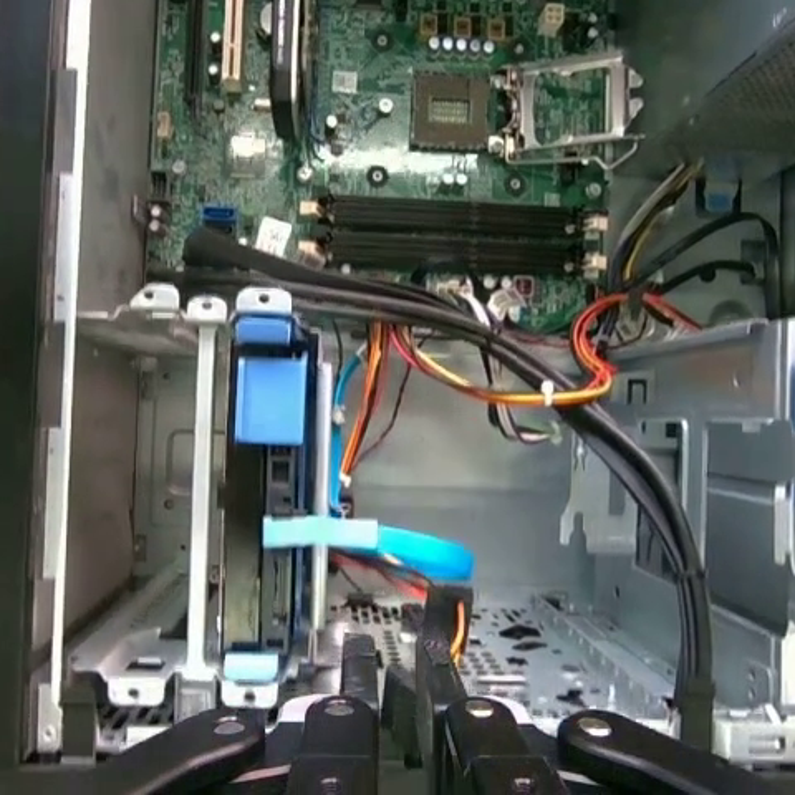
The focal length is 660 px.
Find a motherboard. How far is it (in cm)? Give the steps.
Position in the image: (396, 139)
Edge pixels: (153, 126), (608, 169)
Apparent span = √((608 - 153)² + (169 - 126)²) = 457 px
Real span ≈ 24.6 cm
Depth = focal length · real span / apparent span = 660 · 24.6 / 457 = 35.5 cm
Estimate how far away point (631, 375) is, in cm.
32.3
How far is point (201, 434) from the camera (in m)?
0.209
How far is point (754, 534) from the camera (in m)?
0.223
